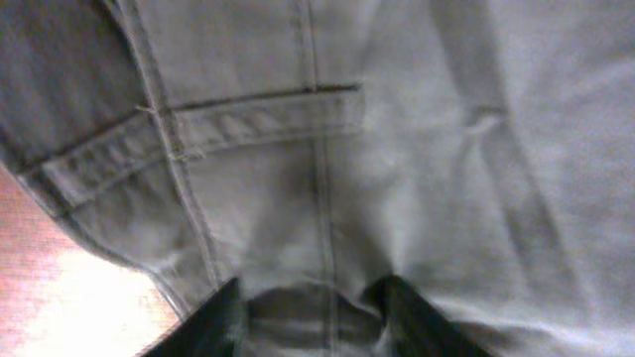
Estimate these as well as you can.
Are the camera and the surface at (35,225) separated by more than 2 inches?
Yep.
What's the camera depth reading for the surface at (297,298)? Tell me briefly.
4.9 inches or so.
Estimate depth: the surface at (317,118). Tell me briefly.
Roughly 4.2 inches from the viewpoint.
